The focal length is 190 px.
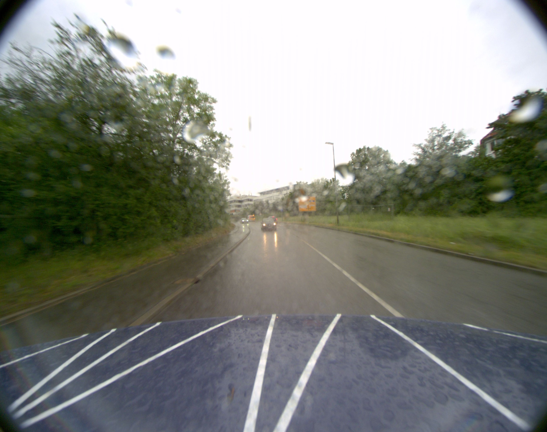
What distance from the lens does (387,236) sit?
32.9 feet

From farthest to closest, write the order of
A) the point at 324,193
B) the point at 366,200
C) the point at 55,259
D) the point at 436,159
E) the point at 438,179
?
the point at 324,193, the point at 366,200, the point at 436,159, the point at 438,179, the point at 55,259

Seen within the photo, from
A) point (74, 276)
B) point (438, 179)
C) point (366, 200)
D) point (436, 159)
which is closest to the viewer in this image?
point (74, 276)

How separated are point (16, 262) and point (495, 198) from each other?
1194 inches

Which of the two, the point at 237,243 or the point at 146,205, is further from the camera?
the point at 237,243

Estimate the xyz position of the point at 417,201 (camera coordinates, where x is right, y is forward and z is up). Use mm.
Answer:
(19581, 26221, 2199)

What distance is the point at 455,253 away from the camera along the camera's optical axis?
6026mm

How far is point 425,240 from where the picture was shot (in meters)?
8.41

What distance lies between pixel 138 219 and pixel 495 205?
86.4 feet

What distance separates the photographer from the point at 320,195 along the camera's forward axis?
64360mm

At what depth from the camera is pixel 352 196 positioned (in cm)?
4010

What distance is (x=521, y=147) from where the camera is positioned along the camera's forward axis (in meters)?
15.7

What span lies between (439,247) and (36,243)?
49.4 feet

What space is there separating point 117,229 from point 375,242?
39.0 feet

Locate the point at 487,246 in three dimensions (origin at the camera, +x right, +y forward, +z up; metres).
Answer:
(6.83, 6.15, -0.90)

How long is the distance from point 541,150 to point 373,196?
21848 millimetres

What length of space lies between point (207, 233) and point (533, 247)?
621 inches

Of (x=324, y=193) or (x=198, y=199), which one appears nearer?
(x=198, y=199)

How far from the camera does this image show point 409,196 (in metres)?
28.7

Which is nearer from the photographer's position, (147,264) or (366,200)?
(147,264)

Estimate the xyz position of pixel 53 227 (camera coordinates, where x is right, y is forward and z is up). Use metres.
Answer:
(-8.25, 7.17, -0.33)

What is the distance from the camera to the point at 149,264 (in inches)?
274

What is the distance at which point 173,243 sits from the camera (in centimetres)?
991
